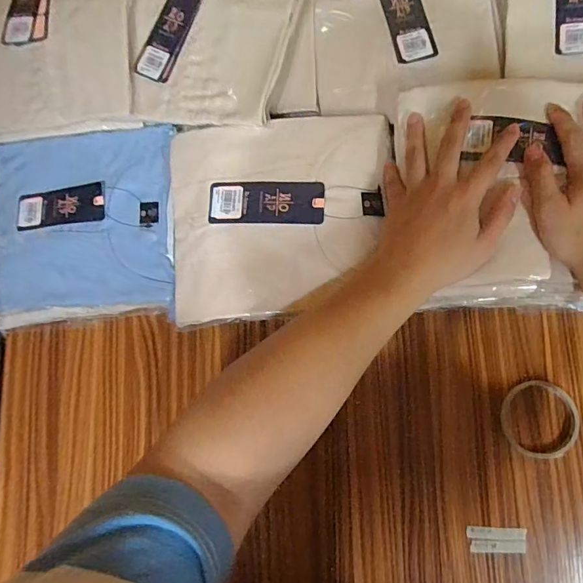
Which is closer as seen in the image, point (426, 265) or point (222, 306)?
point (426, 265)

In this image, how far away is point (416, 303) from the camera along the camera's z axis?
1.217ft

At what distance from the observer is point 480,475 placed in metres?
0.47

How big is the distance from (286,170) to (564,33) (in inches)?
13.39

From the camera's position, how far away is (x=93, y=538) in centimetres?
23.2

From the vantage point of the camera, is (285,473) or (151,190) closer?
(285,473)

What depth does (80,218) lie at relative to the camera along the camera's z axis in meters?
0.56

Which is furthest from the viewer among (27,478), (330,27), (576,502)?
(27,478)

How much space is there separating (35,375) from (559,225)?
24.53 inches

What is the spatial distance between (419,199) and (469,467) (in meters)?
0.31

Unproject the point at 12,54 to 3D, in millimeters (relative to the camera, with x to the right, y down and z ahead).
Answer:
(-313, -267, 568)

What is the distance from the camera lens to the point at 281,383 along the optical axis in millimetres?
307

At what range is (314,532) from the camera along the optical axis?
0.49 metres

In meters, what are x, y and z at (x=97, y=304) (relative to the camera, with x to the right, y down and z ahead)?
(-0.223, 0.019, 0.547)

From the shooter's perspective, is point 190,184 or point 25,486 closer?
point 190,184

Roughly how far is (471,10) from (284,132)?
0.26 metres

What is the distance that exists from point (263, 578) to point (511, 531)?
0.934ft

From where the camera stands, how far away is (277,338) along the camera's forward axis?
0.35 metres

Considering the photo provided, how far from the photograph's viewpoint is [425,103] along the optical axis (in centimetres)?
45.5

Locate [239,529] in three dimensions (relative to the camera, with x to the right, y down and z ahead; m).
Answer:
(-0.033, 0.158, 0.284)

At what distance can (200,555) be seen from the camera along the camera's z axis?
24.2cm

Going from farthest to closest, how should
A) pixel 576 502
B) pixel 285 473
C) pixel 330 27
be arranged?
pixel 330 27, pixel 576 502, pixel 285 473

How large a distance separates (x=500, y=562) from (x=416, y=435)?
0.16m
